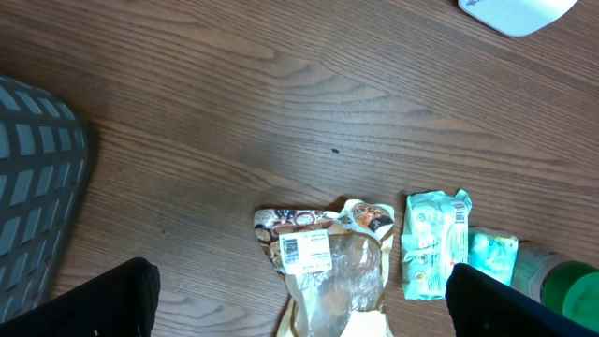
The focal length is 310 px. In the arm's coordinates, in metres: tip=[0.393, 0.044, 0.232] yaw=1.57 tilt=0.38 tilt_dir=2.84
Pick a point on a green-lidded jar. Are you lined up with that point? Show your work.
Green-lidded jar: at (556, 280)
Going straight down, the gripper lands at: (274, 179)
Error right in the picture ≈ 0.280 m
Error up in the picture ≈ -0.095 m
Picture right, in the arm's axes = (cos(yaw), sin(yaw)) = (cos(1.57), sin(1.57)) = (0.001, 1.000)
Picture up, in the arm's axes = (-sin(yaw), cos(yaw)) = (-1.000, 0.001)
Move = error right · picture right + error up · picture up = 0.280 · (0.001, 1.000) + (-0.095) · (-1.000, 0.001) = (0.095, 0.280) m
New position = tip + move = (0.393, 0.044) + (0.095, 0.280) = (0.488, 0.324) m
Length of the move = √(0.095² + 0.280²) = 0.296 m
Lined up (within 0.02 m)? 0.296 ≥ 0.02, so no
